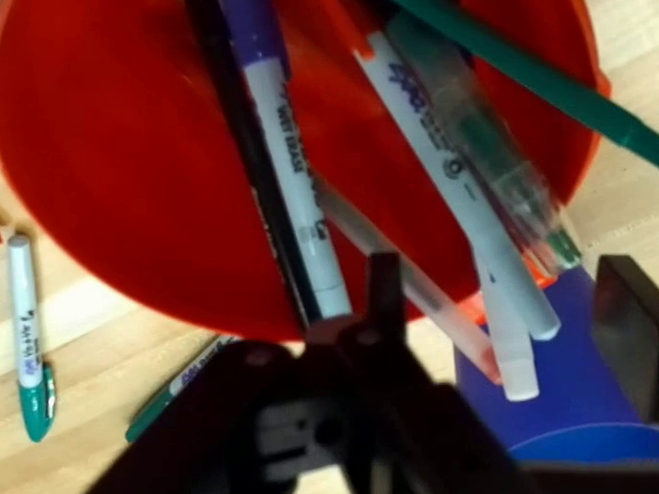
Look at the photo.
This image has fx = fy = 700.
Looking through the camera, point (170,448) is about 9.6 cm away.
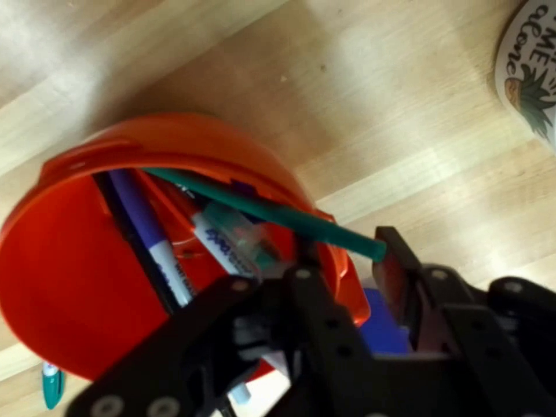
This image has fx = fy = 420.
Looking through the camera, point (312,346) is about 8.9 cm away.
